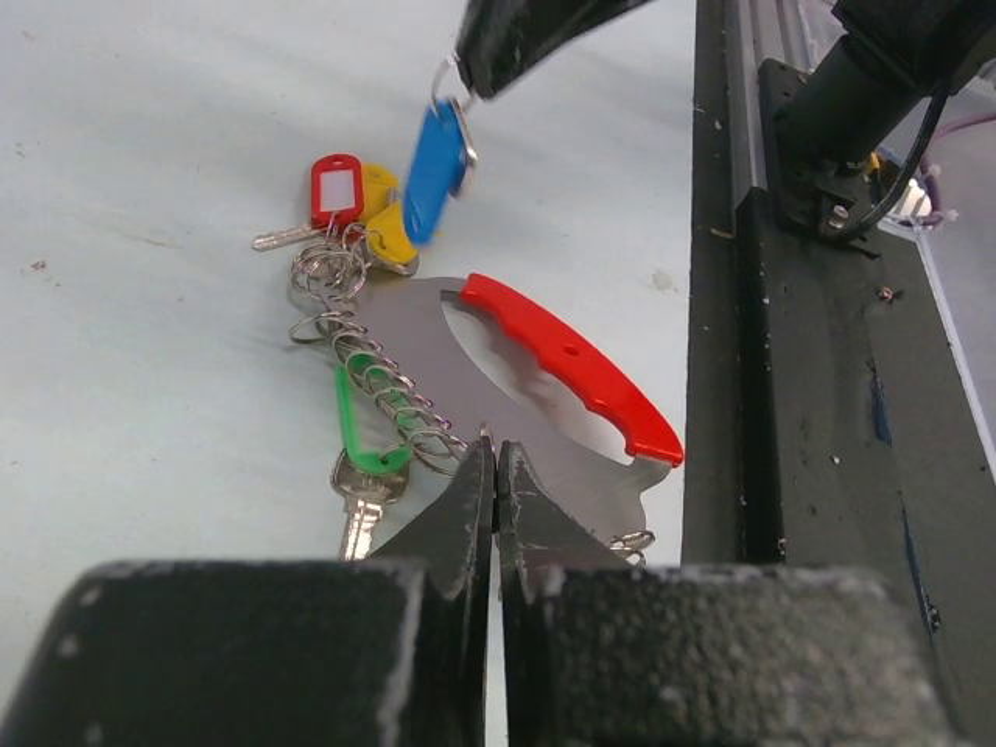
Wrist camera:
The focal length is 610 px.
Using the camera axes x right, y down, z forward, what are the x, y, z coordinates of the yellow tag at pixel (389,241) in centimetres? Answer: (-4.6, -5.6, 24.7)
